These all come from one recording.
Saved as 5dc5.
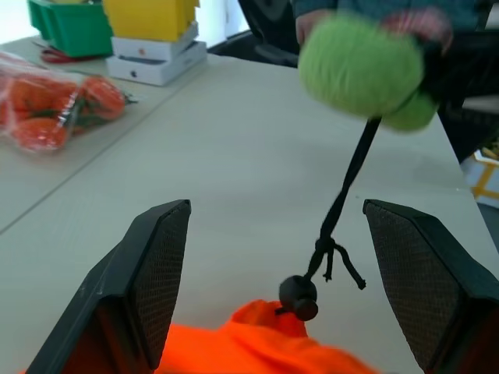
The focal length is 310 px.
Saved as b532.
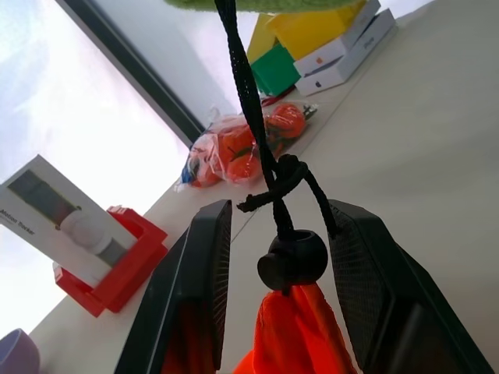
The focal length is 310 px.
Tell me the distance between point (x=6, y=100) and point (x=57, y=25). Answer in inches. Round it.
9 inches
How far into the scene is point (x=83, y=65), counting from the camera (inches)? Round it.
Roughly 33 inches.
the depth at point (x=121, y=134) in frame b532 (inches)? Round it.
Around 35 inches.
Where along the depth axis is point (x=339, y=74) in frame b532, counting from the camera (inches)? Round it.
The camera is 18 inches from point (x=339, y=74) in frame b532.
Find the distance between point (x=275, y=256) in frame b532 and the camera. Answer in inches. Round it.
It's 4 inches away.
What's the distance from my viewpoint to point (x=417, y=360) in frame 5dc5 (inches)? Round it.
It's 3 inches away.
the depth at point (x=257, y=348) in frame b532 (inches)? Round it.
That's 4 inches.
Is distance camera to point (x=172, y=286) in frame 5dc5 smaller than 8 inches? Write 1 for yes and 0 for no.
1
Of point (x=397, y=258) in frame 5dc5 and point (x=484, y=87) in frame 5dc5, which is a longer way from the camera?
Point (x=484, y=87) in frame 5dc5 is the more distant one.
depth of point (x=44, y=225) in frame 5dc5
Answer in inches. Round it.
10 inches from the camera.
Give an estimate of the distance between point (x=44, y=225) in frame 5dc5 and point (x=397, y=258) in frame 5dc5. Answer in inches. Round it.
11 inches or so.
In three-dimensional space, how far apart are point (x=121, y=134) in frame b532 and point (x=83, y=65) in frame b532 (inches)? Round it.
It's about 8 inches.
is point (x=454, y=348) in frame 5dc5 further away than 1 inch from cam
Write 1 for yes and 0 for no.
1
